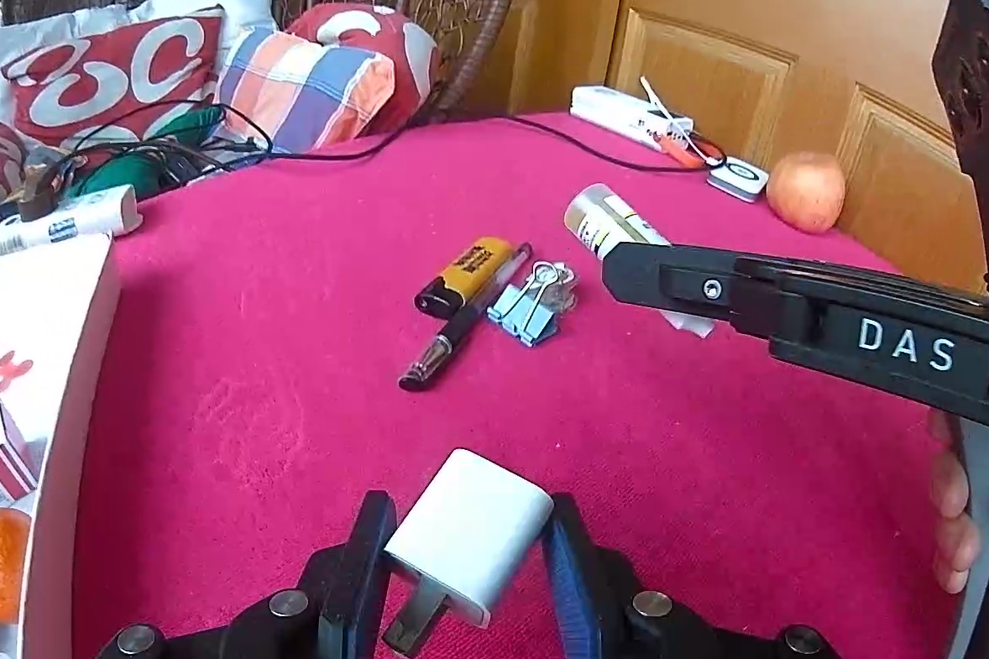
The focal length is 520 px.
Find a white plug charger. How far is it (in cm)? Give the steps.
Location: (469, 537)
Endpoints: (396, 529), (502, 589)
Size in the image = √((502 - 396)² + (589 - 529)²) = 122 px
Actual size ≈ 2.4 cm
Distance = focal length · actual size / size in the image = 520 · 2.4 / 122 = 10.2 cm
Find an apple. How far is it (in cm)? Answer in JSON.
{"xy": [805, 189], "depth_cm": 38.9}
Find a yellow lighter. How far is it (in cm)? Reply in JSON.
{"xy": [464, 273], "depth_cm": 28.2}
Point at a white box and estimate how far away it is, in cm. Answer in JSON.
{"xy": [69, 423], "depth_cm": 16.3}
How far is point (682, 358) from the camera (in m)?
0.268
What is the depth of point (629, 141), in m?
0.544
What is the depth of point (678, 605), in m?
0.077
